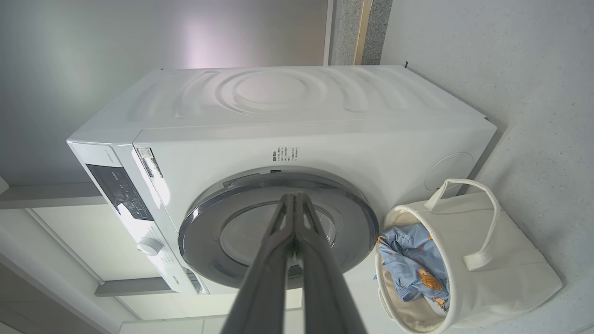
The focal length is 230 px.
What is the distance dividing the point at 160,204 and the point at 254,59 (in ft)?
3.29

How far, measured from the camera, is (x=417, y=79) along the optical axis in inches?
26.76

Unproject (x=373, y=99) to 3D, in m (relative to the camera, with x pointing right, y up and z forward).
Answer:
(0.191, 0.163, 0.555)

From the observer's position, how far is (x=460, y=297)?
0.35 m

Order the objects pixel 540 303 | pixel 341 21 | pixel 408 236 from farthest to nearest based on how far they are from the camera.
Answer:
pixel 341 21
pixel 408 236
pixel 540 303

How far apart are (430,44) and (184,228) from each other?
842mm

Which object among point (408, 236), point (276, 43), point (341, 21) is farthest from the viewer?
point (276, 43)

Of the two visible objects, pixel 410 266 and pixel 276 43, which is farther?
pixel 276 43

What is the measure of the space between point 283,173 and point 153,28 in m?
1.14

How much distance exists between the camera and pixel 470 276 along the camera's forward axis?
0.36m

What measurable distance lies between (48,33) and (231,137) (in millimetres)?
1335

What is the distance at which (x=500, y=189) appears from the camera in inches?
19.23

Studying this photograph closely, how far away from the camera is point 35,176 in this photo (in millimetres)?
1405

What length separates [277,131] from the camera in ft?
1.43

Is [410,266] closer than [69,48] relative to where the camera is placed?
Yes

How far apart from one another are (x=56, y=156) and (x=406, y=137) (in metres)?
1.93

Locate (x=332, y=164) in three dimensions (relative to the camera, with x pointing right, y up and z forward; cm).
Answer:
(7.6, 0.3, 47.1)

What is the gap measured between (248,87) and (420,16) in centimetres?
60.0

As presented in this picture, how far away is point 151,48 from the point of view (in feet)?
3.69

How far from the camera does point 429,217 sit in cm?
43.3

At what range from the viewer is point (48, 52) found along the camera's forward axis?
41.51 inches

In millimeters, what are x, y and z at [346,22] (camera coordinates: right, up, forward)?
(231, 641, 1015)

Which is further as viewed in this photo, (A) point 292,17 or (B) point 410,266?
(A) point 292,17
